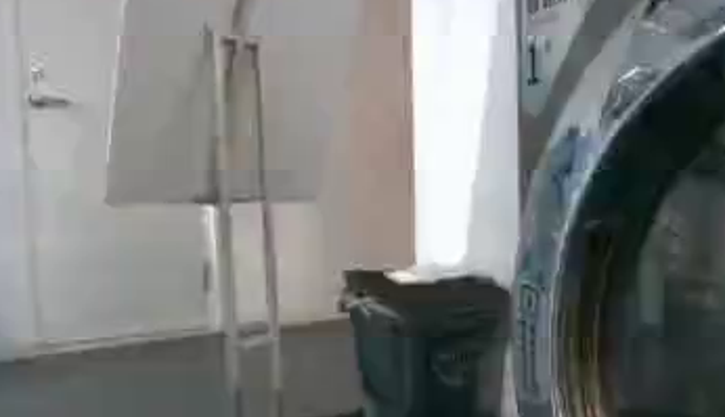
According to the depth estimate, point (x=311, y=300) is 3.37 metres from the camera.
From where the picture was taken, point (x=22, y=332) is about 3.04 metres away.
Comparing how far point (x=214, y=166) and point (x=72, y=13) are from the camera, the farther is point (x=72, y=13).
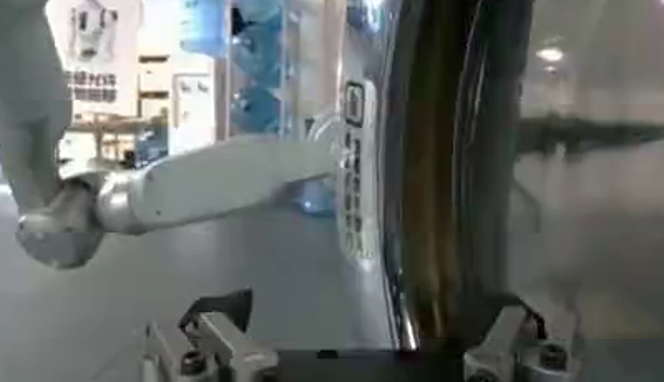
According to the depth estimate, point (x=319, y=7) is 3.21 metres from the camera.
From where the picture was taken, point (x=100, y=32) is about 2.96 metres away.
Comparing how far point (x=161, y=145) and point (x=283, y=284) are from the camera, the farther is point (x=161, y=145).
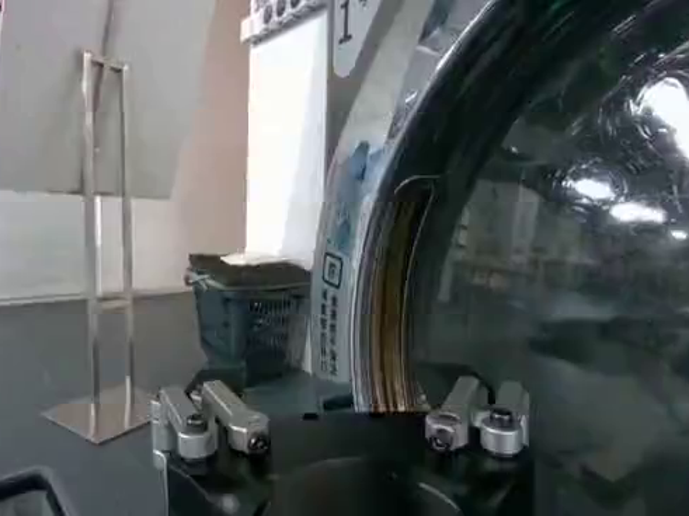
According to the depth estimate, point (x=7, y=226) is 2.49 metres from the camera.
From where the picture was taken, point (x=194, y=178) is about 3.00 metres away.
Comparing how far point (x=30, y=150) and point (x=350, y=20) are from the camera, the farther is point (x=30, y=150).
